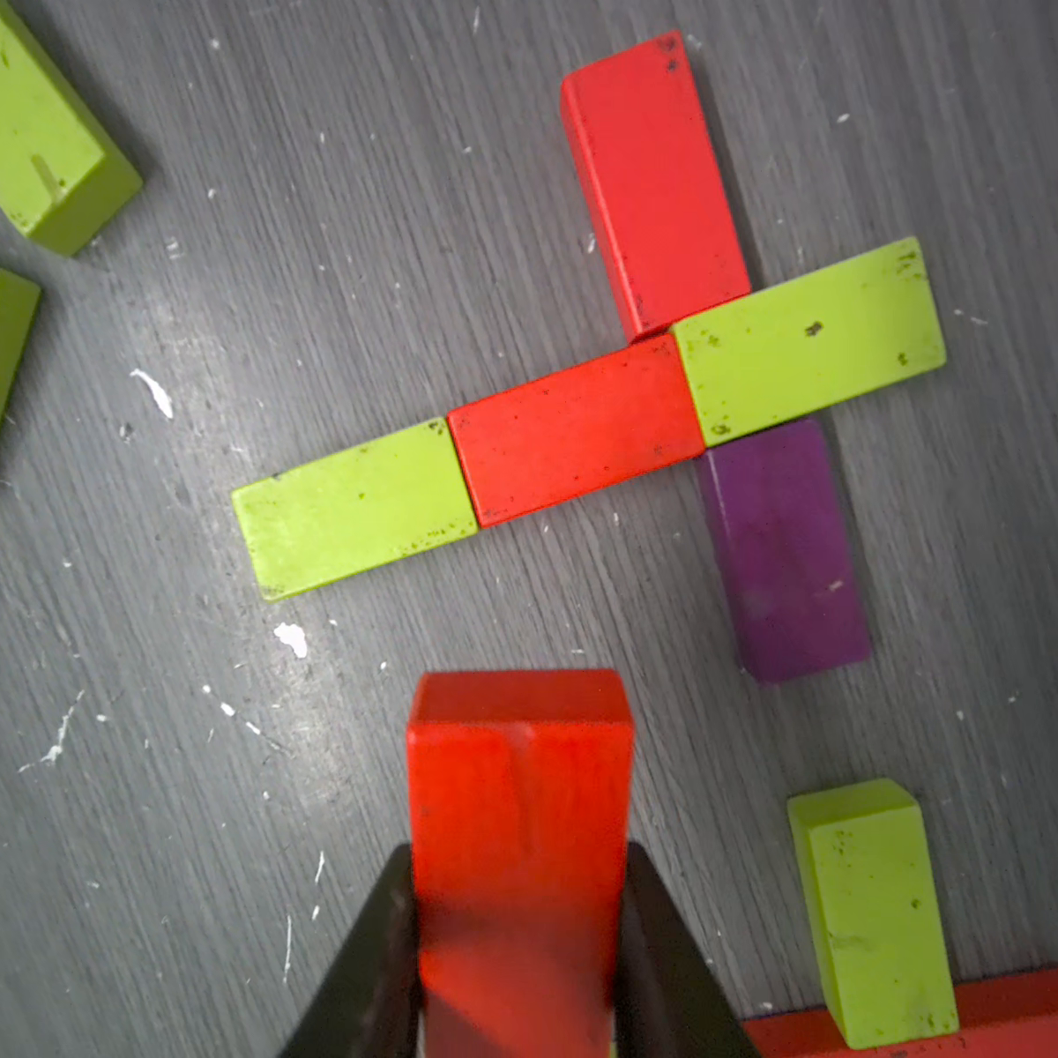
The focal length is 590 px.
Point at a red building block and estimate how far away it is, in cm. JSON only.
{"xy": [636, 126], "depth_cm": 14.2}
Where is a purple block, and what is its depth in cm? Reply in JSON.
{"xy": [771, 497], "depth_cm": 14.6}
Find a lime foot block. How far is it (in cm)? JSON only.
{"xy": [859, 835], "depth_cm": 15.1}
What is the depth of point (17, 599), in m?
0.173
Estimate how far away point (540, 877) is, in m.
0.076
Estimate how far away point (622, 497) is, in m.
0.161
